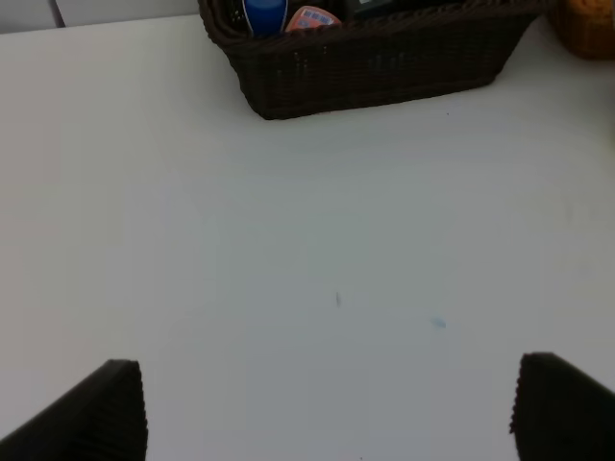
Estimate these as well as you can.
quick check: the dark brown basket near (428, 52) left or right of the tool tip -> right
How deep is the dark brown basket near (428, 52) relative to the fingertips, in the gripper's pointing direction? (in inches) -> 14.9
